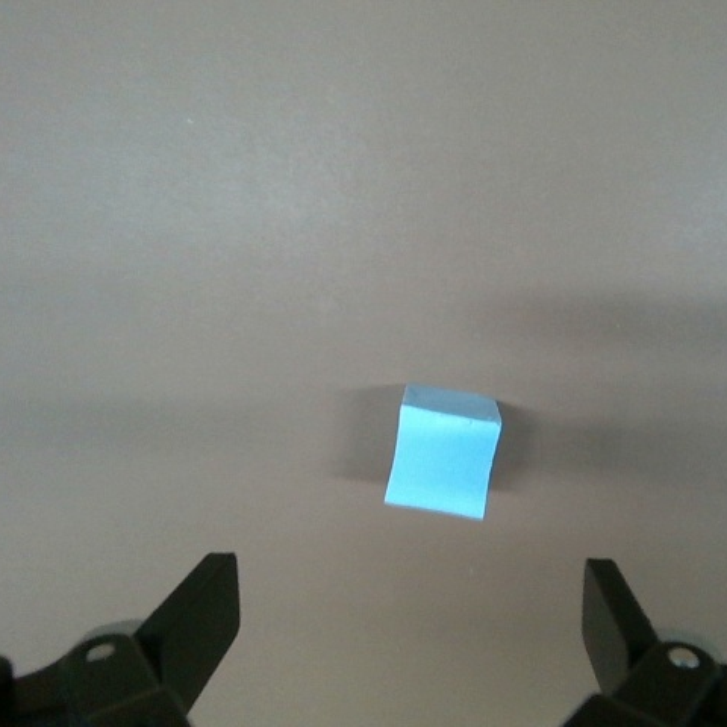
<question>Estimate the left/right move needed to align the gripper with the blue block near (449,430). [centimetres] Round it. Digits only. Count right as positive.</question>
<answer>1</answer>
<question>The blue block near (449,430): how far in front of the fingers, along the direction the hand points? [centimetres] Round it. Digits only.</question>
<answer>17</answer>
